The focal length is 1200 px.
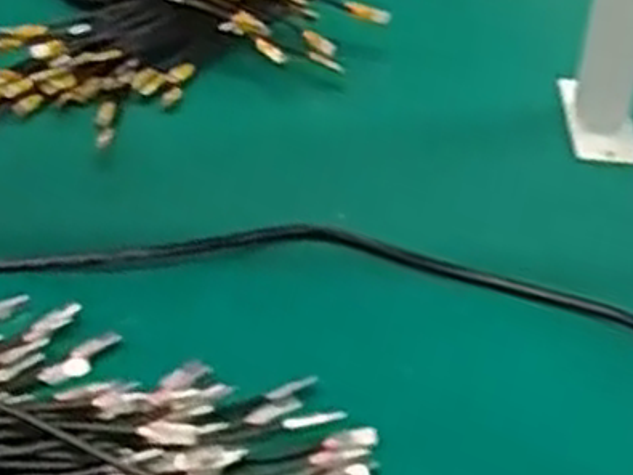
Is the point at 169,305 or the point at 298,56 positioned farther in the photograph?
the point at 298,56

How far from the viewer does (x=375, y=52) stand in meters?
0.838

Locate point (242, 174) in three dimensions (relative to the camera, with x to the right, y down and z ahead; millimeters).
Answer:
(-45, -39, 740)

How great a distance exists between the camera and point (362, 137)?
77.1cm

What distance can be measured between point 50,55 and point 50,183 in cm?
12.4

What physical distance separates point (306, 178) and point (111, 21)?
0.703 ft

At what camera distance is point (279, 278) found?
0.620 meters

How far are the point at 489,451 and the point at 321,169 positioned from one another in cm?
25.5

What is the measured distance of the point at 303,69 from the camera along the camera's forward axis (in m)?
0.807

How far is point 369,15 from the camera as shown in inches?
33.47

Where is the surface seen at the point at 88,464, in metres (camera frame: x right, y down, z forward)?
(-0.097, 0.097, 0.514)

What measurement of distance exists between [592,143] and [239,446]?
1.141 ft

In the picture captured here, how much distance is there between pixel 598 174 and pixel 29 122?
36.3 cm

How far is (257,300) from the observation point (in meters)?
0.609

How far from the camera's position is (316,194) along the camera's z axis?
28.51 inches

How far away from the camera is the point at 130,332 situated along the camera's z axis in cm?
59.8

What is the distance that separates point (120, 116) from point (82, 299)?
20.1 centimetres

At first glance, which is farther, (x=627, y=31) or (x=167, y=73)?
(x=167, y=73)

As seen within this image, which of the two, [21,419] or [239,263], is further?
[239,263]

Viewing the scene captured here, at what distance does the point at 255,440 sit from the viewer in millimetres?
526

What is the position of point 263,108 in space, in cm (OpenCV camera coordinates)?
(-3.4, -8.4, 77.9)

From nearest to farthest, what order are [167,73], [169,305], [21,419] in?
[21,419] < [169,305] < [167,73]

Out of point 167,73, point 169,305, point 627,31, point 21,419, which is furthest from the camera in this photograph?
point 167,73
